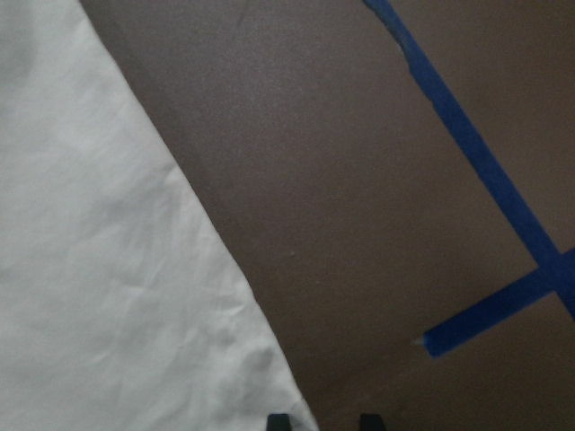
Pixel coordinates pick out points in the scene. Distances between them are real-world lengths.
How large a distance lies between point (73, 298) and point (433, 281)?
142mm

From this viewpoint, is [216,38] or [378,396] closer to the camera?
[378,396]

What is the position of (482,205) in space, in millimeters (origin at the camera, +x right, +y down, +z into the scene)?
(77, -4, 166)

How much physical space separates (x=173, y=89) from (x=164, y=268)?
79 mm

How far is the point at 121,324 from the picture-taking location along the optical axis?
16.2 cm

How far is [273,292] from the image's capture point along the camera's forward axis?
163mm

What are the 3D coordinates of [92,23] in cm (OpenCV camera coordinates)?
(-9.1, -8.8, 19.2)

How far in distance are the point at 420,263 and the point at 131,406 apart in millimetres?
123

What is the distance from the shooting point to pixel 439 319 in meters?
0.158

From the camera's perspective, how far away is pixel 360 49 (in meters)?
0.183

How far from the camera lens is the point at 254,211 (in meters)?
0.170

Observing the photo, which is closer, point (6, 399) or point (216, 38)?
point (6, 399)

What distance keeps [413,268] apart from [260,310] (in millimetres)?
61

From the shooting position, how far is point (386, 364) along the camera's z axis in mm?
155

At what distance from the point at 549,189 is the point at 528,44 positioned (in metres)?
0.065

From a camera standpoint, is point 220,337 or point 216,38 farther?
point 216,38

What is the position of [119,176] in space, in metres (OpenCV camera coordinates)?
(-0.069, -0.016, 0.171)

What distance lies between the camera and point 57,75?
7.18 inches

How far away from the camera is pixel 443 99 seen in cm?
17.6

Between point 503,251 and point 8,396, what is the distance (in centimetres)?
19.9

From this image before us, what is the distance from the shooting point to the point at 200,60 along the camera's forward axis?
18.6 centimetres
